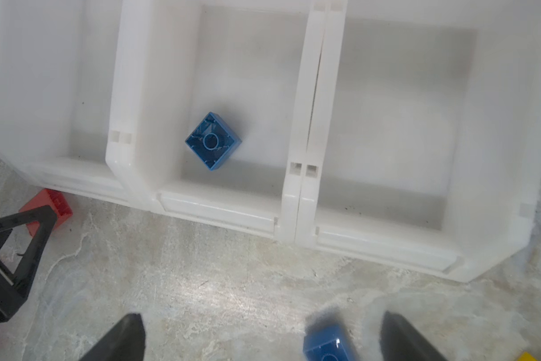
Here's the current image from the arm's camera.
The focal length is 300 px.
Query: Using the blue lego at pixel (x=212, y=140) as the origin, is the red sloped lego at pixel (x=49, y=197) up or down along the image's vertical axis?
Result: Down.
Query: To get to the red sloped lego at pixel (x=49, y=197), must the blue lego at pixel (x=212, y=140) move right or left in the picture?
Result: Left.
Query: Is 30 cm forward too short, in the sense that the gripper's fingertips would stop short of the red sloped lego at pixel (x=49, y=197)?
Result: No.
